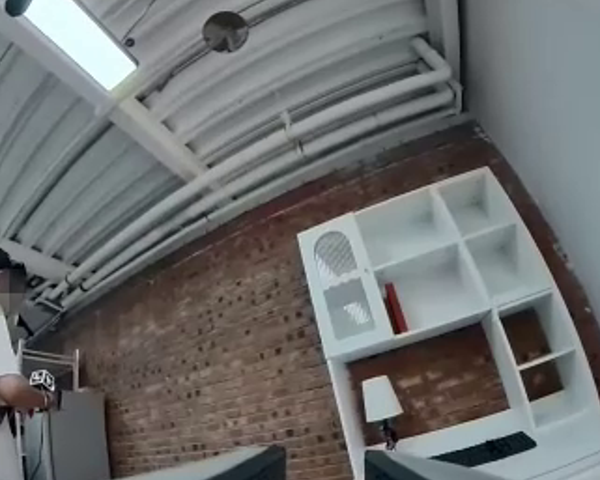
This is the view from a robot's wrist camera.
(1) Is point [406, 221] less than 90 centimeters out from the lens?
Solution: No.
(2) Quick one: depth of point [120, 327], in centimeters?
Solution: Approx. 226.2 centimeters.
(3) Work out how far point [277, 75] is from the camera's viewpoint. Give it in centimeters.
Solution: Approx. 175.8 centimeters.
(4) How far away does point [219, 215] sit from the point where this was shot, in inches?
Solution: Approx. 86.3 inches.
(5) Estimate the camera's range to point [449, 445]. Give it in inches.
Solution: Approx. 34.5 inches.
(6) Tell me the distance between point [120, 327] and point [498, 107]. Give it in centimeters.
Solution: Approx. 325.1 centimeters.
